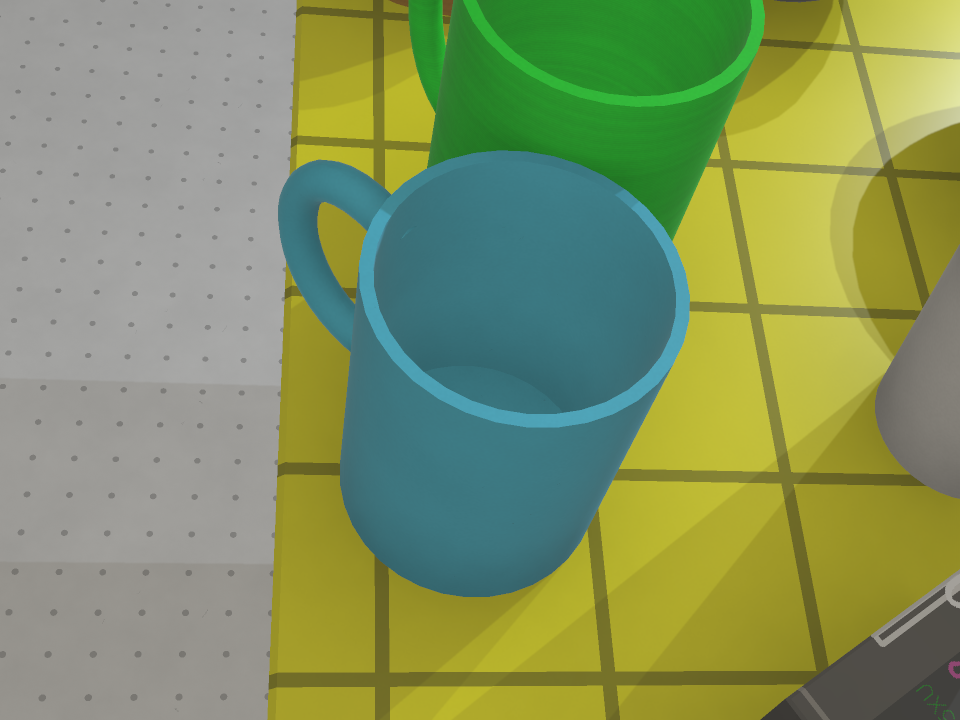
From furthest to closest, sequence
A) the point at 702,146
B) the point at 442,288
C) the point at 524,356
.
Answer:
the point at 524,356 → the point at 442,288 → the point at 702,146

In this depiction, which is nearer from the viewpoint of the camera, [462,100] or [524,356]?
[462,100]

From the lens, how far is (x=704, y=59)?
317mm

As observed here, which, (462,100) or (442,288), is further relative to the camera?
(442,288)

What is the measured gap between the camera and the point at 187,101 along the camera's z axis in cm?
138.3

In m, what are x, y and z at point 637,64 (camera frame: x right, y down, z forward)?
(0.043, -0.080, 0.341)

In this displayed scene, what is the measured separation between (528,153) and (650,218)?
0.102 ft

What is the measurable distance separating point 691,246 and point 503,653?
147 millimetres

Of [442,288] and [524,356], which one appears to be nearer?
[442,288]

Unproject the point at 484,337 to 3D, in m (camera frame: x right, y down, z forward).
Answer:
(0.001, -0.006, 0.341)

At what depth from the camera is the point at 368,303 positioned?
254 mm

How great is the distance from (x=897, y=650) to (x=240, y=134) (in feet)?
3.867

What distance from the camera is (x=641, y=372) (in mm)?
290

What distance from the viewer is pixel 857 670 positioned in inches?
11.28

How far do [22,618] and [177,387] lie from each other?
25.5 cm

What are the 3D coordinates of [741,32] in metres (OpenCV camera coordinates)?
(0.061, -0.077, 0.294)

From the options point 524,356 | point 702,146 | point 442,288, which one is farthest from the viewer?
point 524,356

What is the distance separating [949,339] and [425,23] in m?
0.168

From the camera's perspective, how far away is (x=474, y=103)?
288mm

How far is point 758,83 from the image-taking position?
1.427 ft

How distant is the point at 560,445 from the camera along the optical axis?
25.3 centimetres

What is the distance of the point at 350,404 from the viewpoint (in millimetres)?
293

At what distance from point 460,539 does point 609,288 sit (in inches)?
2.72
